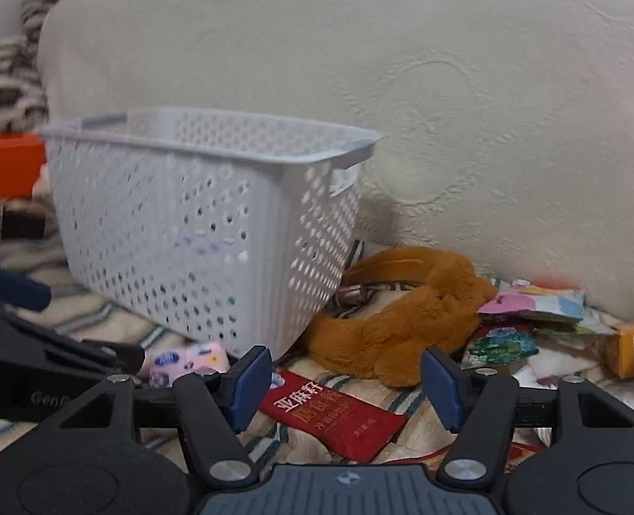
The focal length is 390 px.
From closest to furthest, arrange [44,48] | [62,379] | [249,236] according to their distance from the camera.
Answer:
[62,379], [249,236], [44,48]

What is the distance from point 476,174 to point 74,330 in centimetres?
43.4

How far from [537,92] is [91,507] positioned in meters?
0.451

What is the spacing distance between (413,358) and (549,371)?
0.111m

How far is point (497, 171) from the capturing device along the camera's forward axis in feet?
1.251

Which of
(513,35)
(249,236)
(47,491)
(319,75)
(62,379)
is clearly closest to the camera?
(47,491)

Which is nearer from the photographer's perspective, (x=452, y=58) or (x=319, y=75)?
(x=452, y=58)

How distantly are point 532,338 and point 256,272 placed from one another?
0.227 meters

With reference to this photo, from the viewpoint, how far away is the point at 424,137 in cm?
42.1

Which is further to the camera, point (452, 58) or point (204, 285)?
point (452, 58)

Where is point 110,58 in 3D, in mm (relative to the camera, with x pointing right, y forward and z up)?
(-479, 744, 446)

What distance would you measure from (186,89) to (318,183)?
1.508ft

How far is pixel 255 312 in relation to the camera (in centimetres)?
31.0

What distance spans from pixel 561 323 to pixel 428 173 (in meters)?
0.217

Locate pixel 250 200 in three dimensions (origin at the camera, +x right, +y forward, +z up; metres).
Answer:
(-0.044, 0.265, 0.038)

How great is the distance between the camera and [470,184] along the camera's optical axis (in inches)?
15.71

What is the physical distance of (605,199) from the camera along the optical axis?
32.2cm

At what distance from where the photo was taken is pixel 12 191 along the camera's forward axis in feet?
1.714

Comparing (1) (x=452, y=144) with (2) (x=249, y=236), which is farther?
(1) (x=452, y=144)

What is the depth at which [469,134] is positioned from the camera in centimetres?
39.3

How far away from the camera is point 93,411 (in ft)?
0.254

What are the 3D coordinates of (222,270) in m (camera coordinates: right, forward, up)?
(-0.072, 0.300, -0.010)

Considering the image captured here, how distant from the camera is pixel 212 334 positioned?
336 mm
